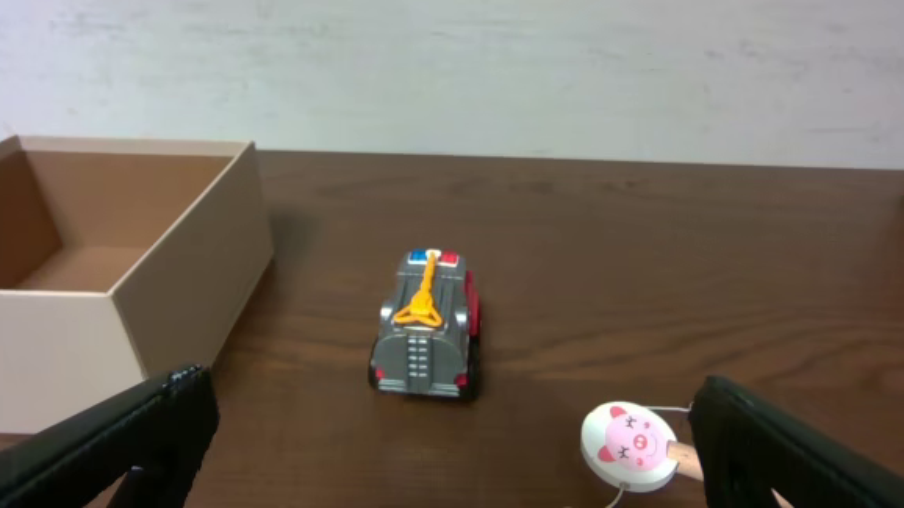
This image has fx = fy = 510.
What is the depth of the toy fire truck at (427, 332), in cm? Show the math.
Physical size ≈ 8.5 cm
Opposite edges: (422, 395), (435, 250)
Size in the image = √((435 - 422)² + (395 - 250)²) = 146 px
Distance from the camera = focal length · physical size / size in the image = 510 · 8.5 / 146 = 29.7 cm
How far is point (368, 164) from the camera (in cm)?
59.7
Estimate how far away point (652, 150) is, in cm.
61.7
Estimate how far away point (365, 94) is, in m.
0.588
